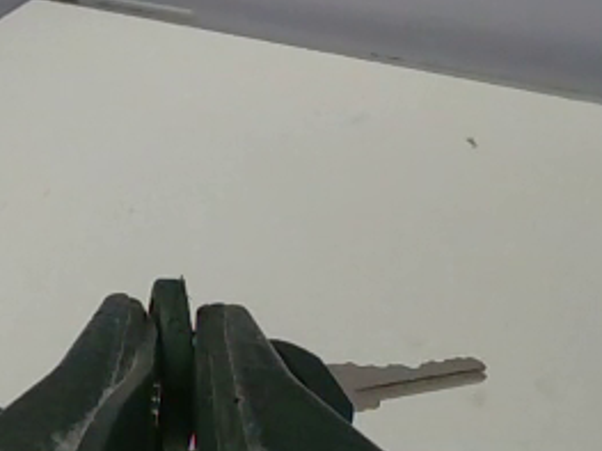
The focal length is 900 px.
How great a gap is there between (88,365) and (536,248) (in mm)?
431

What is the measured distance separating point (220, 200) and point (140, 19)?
12.44 inches

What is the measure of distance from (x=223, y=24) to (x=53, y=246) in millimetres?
334

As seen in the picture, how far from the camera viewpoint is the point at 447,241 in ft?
1.73

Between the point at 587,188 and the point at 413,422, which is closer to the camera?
the point at 413,422

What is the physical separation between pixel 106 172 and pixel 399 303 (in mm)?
248

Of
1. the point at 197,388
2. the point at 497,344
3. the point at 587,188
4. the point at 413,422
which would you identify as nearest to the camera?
the point at 197,388

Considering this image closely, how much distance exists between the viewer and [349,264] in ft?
1.71

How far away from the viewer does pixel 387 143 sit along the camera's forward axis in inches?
24.16

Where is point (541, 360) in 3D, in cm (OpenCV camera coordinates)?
(11.4, 6.5, 44.9)

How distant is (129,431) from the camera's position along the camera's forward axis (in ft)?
0.33

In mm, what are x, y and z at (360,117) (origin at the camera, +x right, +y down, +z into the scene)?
(40, -76, 642)

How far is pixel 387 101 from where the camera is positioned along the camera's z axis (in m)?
0.65

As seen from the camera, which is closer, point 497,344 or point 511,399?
point 511,399

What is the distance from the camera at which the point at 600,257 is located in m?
0.50

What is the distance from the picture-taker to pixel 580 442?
0.41 metres

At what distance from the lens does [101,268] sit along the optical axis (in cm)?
54.5

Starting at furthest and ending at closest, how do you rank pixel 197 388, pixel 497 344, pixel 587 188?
pixel 587 188
pixel 497 344
pixel 197 388

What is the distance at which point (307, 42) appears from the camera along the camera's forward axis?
77.9cm

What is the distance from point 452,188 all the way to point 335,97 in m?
0.14

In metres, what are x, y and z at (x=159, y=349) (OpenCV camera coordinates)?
(-0.020, 0.017, 0.126)

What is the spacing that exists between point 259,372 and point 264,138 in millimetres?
533
